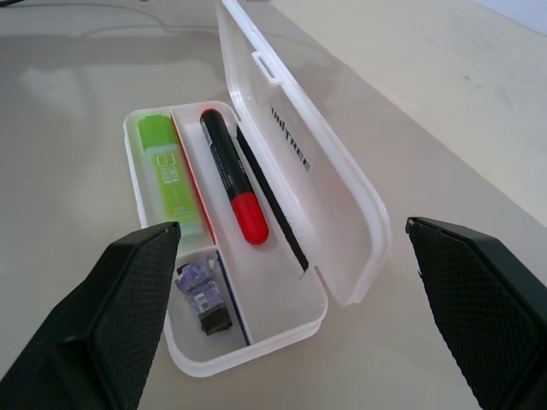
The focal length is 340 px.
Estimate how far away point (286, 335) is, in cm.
17.4
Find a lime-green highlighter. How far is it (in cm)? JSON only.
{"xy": [173, 198], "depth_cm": 20.3}
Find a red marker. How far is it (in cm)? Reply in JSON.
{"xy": [245, 205], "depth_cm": 23.3}
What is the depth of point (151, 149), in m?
0.23
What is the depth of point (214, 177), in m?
0.25
